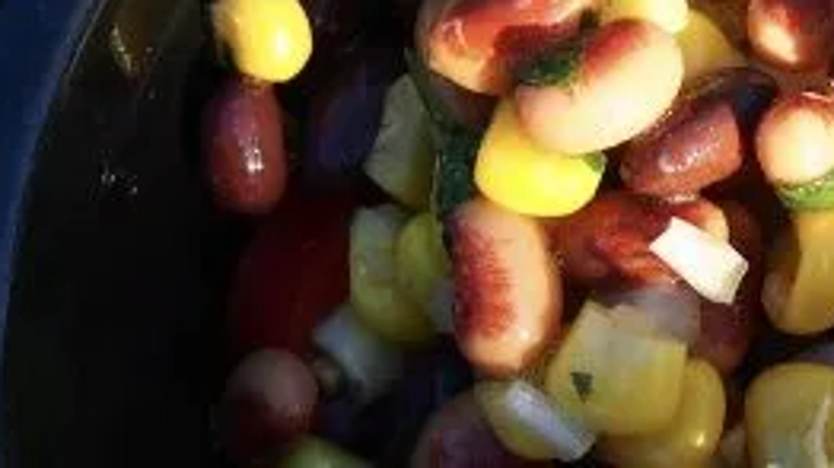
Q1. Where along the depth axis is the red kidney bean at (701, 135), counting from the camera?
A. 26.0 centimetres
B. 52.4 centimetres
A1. A

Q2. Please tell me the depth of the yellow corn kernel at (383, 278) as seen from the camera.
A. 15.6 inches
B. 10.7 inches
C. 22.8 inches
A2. B

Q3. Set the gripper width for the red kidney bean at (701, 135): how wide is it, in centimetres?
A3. 0.7 centimetres

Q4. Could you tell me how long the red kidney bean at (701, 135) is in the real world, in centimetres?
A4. 1.2 centimetres

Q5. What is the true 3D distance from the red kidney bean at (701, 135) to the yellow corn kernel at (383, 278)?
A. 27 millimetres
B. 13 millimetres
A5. A

